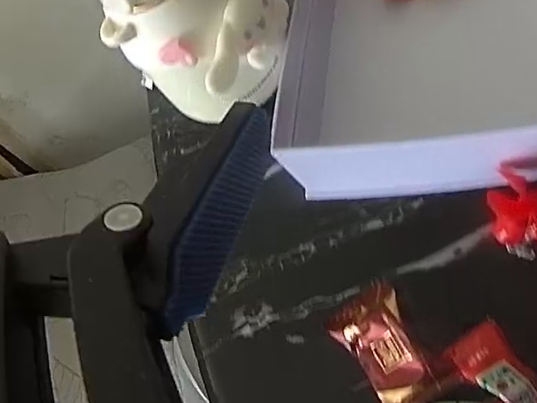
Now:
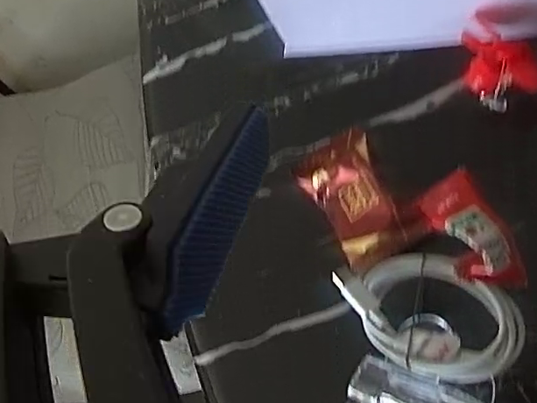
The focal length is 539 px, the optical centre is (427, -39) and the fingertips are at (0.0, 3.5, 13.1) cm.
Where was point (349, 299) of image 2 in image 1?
out of view
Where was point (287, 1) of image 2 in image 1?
[304, 160]
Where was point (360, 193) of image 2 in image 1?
[392, 348]
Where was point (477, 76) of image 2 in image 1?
[503, 230]
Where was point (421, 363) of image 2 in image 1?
out of view
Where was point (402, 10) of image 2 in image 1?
[424, 166]
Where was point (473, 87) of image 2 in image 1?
[499, 238]
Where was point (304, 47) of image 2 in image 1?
[325, 192]
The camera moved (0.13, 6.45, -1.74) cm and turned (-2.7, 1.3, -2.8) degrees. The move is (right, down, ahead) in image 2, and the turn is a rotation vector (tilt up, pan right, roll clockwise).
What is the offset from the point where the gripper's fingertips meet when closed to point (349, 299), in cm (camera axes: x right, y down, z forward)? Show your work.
In image 1: out of view, so can't triangulate
Depth by eye: about 19.1 cm
Right of the camera: about -3.2 cm
Down from the camera: about 14.1 cm
Offset = (right, down, depth) - fingertips = (-3.2, 14.1, 19.1) - (0.0, 3.5, 13.1) = (-3.2, 10.6, 6.0) cm
If I closed now, would that point be between the fingertips? no
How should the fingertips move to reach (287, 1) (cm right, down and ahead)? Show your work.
In image 1: (304, 160)
Lens distortion: too large to triangulate
Depth by eye: about 27.3 cm
Right of the camera = (x - centre x) * depth / focal length = (287 - 427) * 27.3 / 539 = -7.1 cm
Down from the camera = (y - centre y) * depth / focal length = (1 - (-39)) * 27.3 / 539 = 2.0 cm
Offset = (right, down, depth) - fingertips = (-7.1, 2.0, 27.3) - (0.0, 3.5, 13.1) = (-7.1, -1.5, 14.2) cm
If I closed now, would that point be between the fingertips? no
